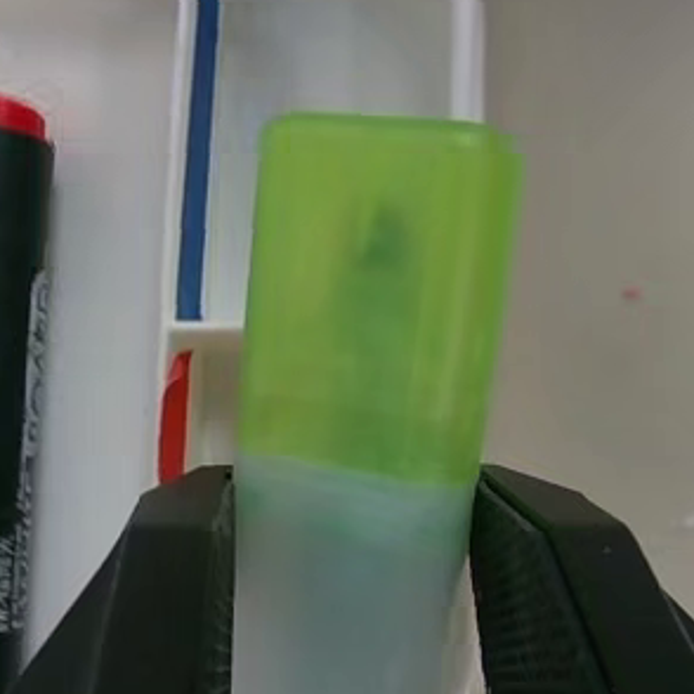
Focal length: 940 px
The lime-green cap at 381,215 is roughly 2.6 cm across.
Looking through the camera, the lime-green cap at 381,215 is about 9.3 cm away.
